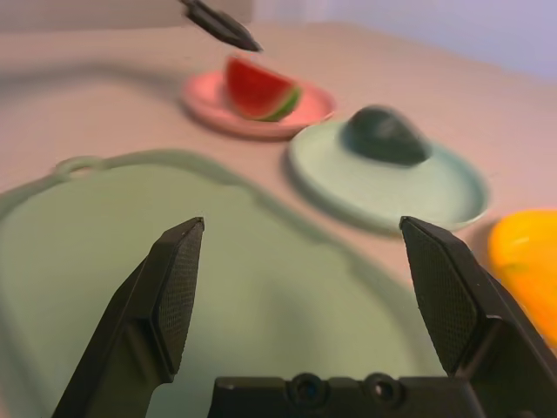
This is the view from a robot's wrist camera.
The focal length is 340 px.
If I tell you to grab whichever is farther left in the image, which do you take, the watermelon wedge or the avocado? the watermelon wedge
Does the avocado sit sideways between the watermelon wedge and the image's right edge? yes
